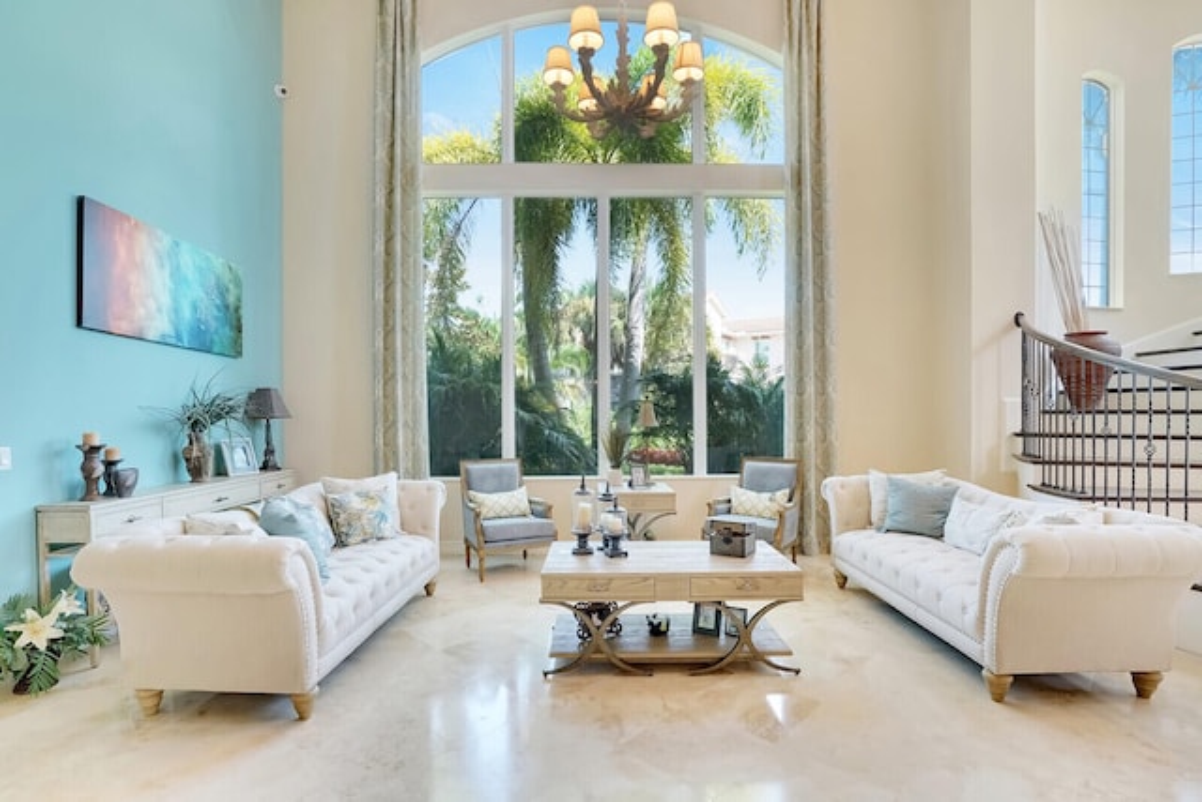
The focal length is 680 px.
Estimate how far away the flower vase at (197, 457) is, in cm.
469.9
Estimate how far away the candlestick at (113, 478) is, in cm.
385.5
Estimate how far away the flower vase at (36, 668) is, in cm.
318.9
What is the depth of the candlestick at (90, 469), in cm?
371.1
